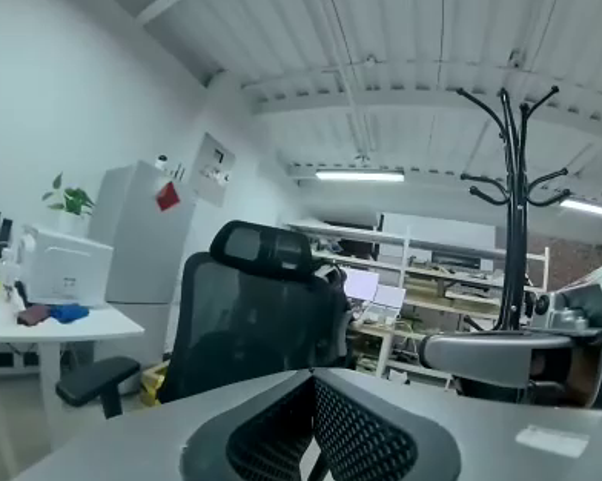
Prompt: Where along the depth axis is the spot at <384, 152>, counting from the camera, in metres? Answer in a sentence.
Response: The distance between the lens and the spot at <384, 152> is 2.85 meters.

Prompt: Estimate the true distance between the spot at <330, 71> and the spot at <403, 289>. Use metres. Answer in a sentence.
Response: The 3D distance between the spot at <330, 71> and the spot at <403, 289> comes to 2.23 meters.

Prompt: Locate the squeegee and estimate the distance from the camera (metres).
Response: I can't tell, because I don't see any squeegee.

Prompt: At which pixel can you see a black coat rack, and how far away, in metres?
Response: <510, 197>, 0.46 meters

